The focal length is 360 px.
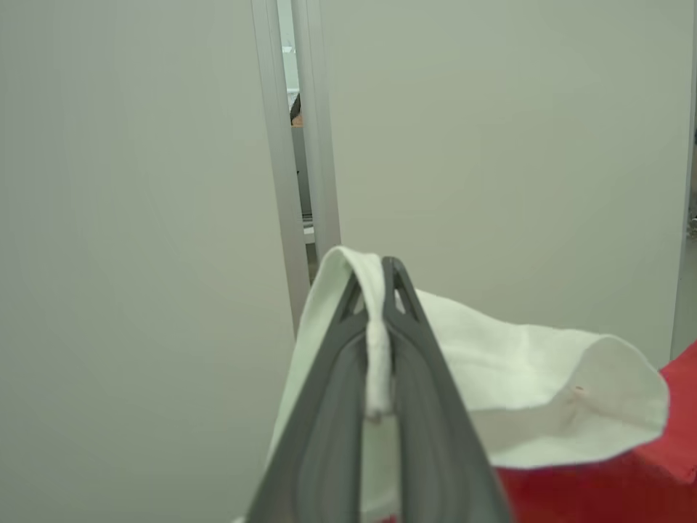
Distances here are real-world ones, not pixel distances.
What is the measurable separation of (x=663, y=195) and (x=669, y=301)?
1.104 feet

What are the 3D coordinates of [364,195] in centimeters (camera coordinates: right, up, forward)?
(2.5, 9.5, 50.8)

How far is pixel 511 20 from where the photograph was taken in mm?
524

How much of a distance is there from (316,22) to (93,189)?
0.333 metres

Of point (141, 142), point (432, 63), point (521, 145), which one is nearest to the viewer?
point (141, 142)

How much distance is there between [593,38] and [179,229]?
2.478 feet

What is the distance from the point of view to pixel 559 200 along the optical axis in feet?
2.063

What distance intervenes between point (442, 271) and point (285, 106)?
13.55 inches

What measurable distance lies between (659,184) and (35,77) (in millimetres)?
936

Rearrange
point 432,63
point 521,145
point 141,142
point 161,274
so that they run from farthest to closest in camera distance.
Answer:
point 521,145
point 432,63
point 161,274
point 141,142

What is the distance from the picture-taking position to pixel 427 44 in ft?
1.612

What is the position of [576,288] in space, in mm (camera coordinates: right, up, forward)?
(465, -56, 694)

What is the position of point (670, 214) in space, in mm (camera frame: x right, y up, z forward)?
(614, 89, 623)

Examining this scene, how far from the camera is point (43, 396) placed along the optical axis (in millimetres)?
420

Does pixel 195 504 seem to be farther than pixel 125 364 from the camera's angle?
Yes

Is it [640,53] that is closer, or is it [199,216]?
[199,216]

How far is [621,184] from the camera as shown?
0.599 metres

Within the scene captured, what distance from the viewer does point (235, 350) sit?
19.19 inches

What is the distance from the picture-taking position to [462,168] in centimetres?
55.2

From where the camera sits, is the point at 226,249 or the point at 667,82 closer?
the point at 226,249

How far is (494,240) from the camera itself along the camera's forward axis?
1.975 feet

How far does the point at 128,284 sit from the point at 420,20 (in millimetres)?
519

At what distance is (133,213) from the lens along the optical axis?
1.361 feet
